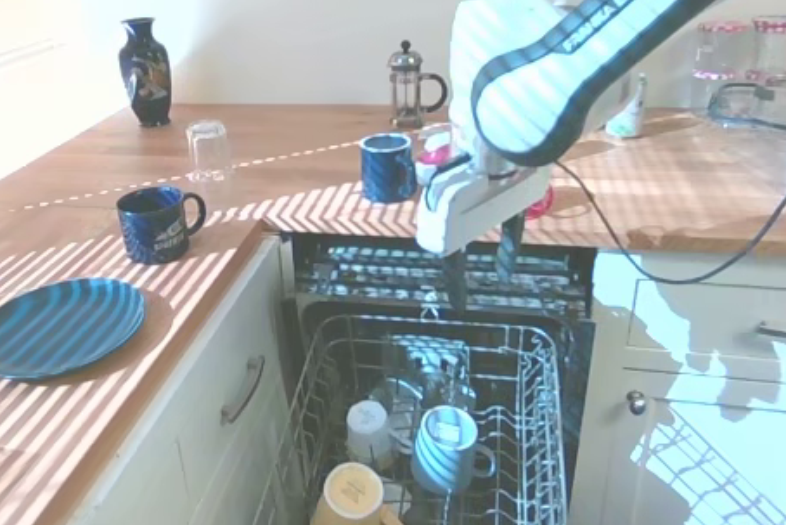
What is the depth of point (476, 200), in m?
0.727
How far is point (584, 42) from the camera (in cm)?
51.6
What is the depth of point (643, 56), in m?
0.503
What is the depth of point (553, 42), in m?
0.532
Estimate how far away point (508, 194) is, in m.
0.760
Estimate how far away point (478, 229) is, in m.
0.741
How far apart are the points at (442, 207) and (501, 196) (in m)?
0.099
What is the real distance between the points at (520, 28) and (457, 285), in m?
0.286
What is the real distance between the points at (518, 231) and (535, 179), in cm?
6.6
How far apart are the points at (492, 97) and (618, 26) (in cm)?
10.9
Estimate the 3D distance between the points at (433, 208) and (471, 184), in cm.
4.9
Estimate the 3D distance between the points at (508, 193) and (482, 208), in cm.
4.6
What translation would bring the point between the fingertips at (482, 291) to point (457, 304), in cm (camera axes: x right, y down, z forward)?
-3.6, 0.9, -3.2
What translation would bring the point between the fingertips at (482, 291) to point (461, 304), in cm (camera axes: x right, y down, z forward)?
-3.3, 0.8, -3.7
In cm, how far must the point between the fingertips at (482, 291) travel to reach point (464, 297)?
5.3
